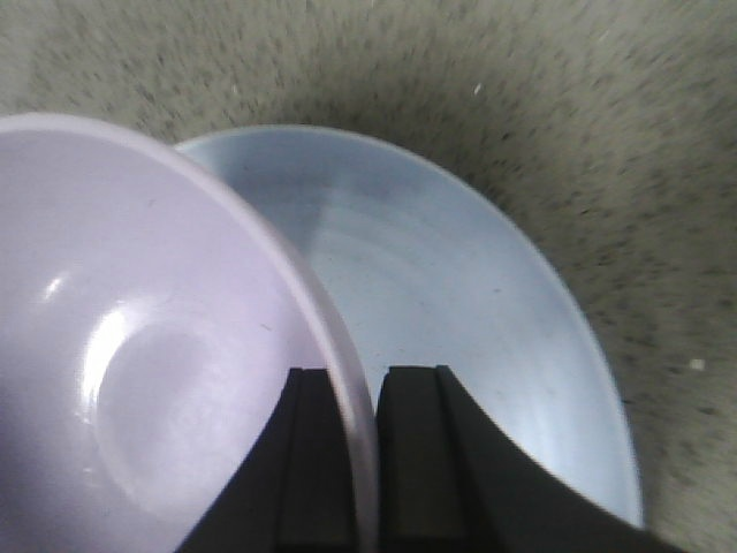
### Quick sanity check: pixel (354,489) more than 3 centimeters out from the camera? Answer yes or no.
Yes

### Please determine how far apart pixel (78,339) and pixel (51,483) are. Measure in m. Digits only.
0.038

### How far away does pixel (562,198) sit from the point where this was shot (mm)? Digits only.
195

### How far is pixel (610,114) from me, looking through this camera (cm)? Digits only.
19.7

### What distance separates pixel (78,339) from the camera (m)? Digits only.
0.151

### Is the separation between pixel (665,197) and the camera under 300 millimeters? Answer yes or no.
Yes

